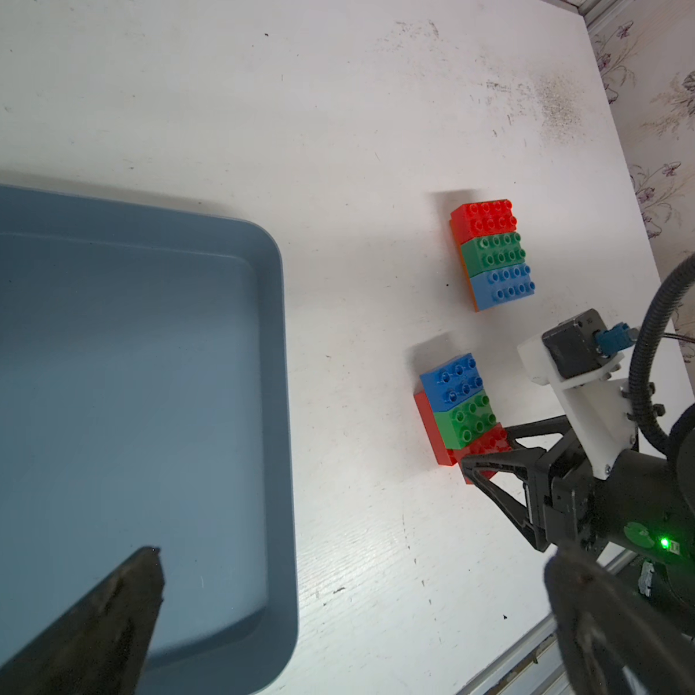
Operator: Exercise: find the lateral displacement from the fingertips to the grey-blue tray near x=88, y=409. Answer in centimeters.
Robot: 16.6 to the left
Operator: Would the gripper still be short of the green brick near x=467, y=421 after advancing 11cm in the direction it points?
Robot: yes
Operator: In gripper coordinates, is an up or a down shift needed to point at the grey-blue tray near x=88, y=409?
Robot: down
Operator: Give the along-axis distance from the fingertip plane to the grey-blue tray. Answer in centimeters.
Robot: 13.4
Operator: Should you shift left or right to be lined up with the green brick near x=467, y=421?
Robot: right
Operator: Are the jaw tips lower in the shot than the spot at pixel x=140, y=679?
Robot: no
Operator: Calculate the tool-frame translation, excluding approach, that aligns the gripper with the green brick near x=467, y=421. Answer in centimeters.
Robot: 9.1 to the right, 11.5 down
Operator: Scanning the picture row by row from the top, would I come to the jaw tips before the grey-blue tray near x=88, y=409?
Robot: no
